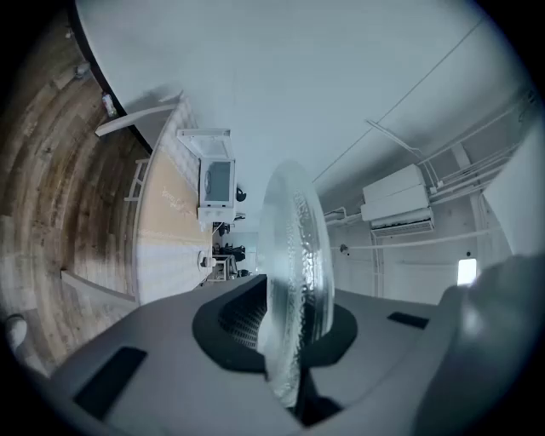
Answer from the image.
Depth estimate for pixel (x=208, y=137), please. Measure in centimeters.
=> Estimated at 46.3 cm.
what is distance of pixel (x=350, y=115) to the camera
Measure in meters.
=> Pixel (x=350, y=115) sits about 0.756 m away.
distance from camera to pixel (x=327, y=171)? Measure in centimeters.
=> It's about 164.5 cm away.
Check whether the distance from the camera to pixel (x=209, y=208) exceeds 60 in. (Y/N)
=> N.
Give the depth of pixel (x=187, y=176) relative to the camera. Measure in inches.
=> Depth: 24.3 in.
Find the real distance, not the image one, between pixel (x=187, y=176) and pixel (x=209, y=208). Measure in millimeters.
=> It's about 246 mm.
